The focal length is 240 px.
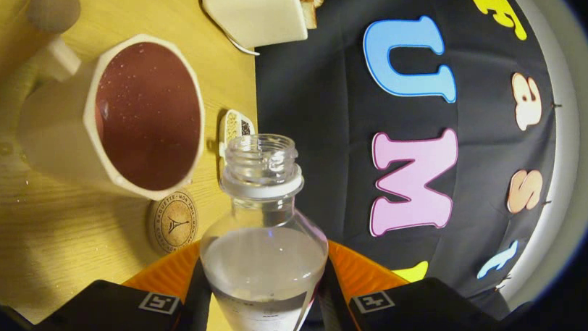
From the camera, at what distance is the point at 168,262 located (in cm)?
10.0

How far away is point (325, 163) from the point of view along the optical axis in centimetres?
66.3

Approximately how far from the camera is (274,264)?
91mm

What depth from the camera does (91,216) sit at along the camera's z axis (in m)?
0.127

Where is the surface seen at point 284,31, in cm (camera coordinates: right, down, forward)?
(-1.2, -28.2, 37.3)

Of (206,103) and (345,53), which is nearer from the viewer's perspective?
(206,103)

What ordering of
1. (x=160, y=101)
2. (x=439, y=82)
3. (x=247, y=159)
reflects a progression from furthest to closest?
(x=439, y=82) → (x=160, y=101) → (x=247, y=159)

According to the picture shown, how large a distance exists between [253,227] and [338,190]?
0.599m

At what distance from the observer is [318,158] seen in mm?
662

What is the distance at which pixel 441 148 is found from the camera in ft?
2.058

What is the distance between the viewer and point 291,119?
2.126ft

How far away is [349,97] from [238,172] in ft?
1.989

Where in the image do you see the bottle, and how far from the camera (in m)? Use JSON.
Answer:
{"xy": [263, 256], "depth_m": 0.092}

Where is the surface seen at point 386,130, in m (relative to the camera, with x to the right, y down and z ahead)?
(0.264, -0.109, 0.633)

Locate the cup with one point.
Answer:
(117, 114)

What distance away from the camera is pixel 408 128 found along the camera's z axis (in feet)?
2.055

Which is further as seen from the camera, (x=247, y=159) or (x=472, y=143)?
(x=472, y=143)

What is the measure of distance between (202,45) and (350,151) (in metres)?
0.486

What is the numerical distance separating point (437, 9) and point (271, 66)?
0.648 m
